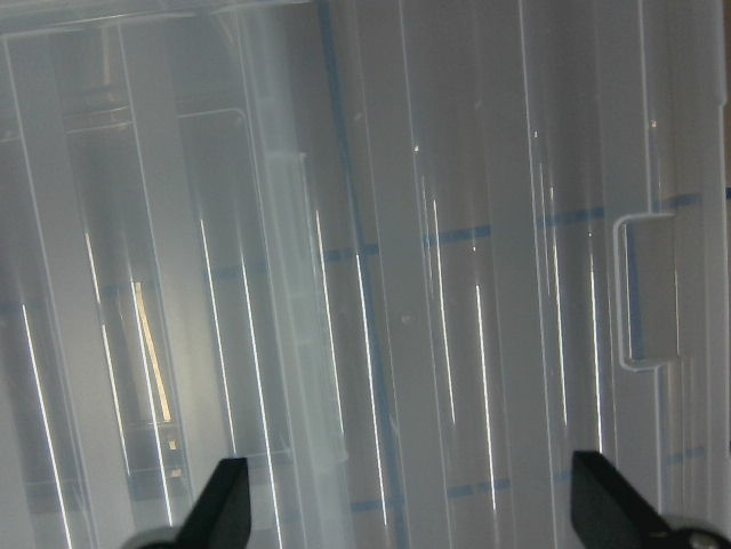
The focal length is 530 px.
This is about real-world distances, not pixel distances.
(1) How much distance lies between pixel (50,66) and pixel (250,326), point to point? Roughly is fine.
Solution: 275 mm
(2) Pixel (50,66) is how far from the camera? Roughly is fine.
Solution: 443 mm
(3) closer to camera: pixel (37,292) or pixel (201,507)?
Solution: Pixel (201,507)
(4) What's the depth of pixel (311,253) in this frame? Roughly is fine.
Solution: 471 mm
(5) Not the pixel distance, the real one: how far is pixel (201,507) from pixel (37,292)? Roughly is fine.
Solution: 432 mm
